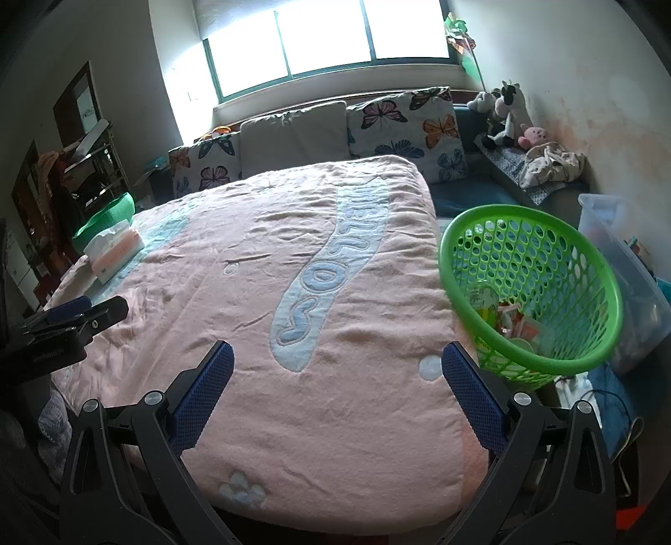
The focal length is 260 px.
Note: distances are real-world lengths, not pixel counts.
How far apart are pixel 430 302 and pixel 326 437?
155 millimetres

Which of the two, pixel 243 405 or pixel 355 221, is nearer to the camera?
pixel 243 405

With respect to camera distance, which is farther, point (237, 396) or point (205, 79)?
point (205, 79)

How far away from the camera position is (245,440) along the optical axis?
166 mm

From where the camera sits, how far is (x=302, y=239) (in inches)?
14.63

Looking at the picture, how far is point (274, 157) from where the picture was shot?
3.911ft

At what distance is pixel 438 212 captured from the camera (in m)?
0.919

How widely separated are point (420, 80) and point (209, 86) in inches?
68.99

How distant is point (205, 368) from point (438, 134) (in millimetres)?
1300

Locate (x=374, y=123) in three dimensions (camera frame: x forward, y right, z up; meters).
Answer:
(1.069, 0.172, 0.693)

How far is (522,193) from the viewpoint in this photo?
2.691 ft

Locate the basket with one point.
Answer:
(587,360)

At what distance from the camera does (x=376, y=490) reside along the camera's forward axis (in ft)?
0.417

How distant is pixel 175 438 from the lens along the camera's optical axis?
0.055 meters

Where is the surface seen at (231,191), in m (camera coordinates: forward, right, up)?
(0.624, -0.283, 0.210)

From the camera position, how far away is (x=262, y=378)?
213mm

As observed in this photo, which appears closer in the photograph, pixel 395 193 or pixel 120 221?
pixel 395 193

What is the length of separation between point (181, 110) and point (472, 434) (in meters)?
2.103
